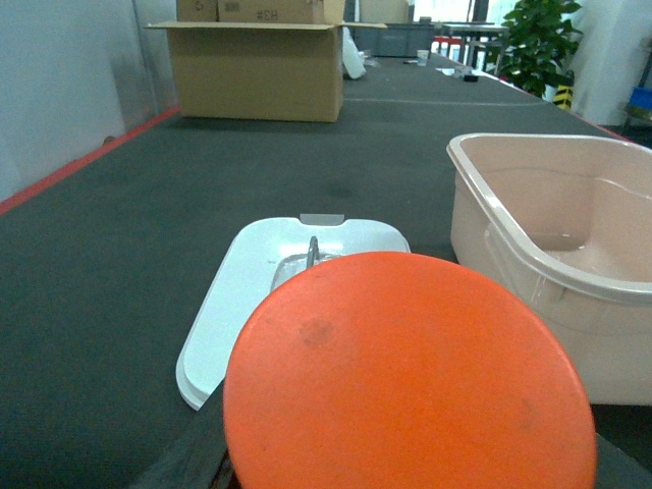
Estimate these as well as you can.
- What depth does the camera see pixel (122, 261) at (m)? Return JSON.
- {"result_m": 0.533}
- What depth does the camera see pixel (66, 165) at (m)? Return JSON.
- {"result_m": 0.859}
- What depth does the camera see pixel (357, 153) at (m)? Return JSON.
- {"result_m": 0.940}
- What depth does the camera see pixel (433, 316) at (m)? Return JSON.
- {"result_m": 0.067}
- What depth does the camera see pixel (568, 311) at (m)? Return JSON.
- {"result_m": 0.268}
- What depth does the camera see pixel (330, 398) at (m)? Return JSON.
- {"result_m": 0.064}
